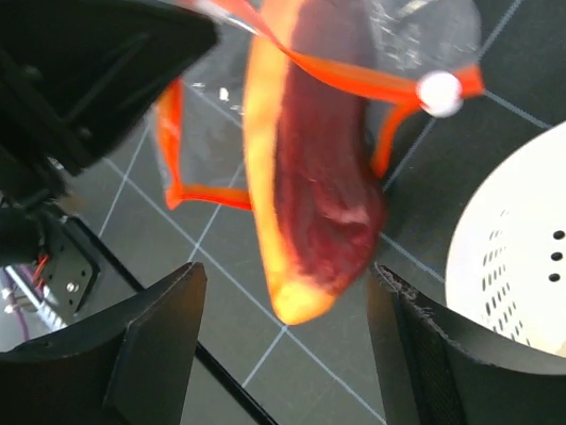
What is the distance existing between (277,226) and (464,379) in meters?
0.199

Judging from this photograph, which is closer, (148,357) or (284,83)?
(148,357)

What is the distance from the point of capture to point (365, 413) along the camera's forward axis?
29.6cm

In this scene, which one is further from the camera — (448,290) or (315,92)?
(315,92)

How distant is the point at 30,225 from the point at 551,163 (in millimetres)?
460

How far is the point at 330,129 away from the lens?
252 millimetres

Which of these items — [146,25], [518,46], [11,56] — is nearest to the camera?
[11,56]

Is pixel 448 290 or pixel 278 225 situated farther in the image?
pixel 278 225

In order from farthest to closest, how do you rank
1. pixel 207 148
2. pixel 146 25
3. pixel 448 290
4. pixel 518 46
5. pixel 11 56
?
pixel 207 148 > pixel 518 46 > pixel 448 290 > pixel 146 25 > pixel 11 56

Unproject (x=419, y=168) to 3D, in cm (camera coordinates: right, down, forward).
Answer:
(8.8, -2.8, 26.5)

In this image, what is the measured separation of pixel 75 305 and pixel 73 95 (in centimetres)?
34.8

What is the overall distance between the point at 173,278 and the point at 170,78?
96 millimetres

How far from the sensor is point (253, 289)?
1.099 feet

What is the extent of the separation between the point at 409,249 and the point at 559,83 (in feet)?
0.416

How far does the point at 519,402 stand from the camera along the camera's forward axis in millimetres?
49

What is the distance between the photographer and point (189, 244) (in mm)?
363

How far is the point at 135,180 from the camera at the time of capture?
0.390 metres

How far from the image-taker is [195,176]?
1.163 feet

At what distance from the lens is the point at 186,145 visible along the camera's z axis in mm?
356

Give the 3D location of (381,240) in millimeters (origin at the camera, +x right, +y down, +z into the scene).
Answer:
(67, 19, 281)

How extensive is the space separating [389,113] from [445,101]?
8.9 centimetres

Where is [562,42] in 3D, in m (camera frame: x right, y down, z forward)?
(0.152, -0.093, 0.224)

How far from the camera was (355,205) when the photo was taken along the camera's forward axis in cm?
24.0
